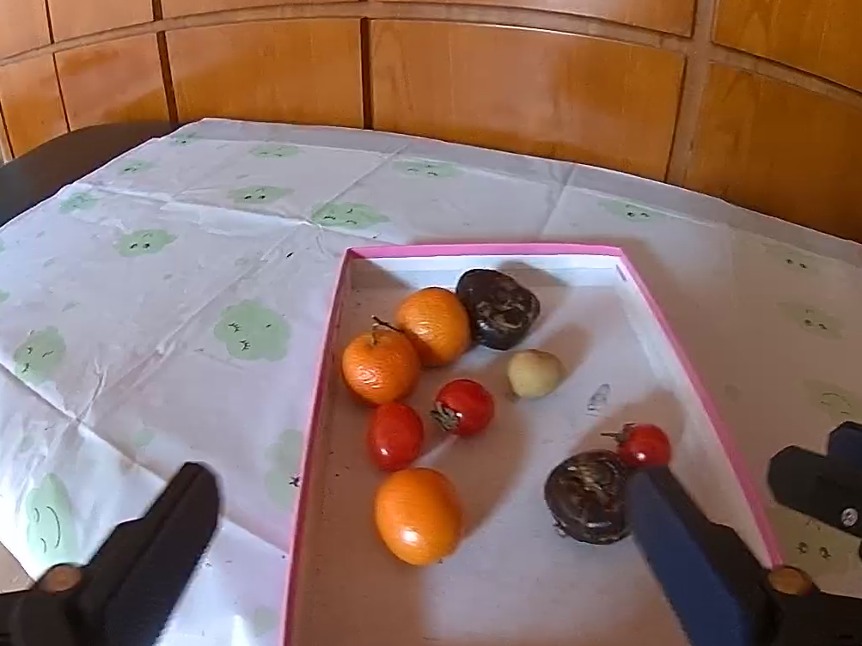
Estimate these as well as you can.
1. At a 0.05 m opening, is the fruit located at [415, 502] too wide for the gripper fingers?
No
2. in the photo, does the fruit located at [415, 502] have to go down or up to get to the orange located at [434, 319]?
Up
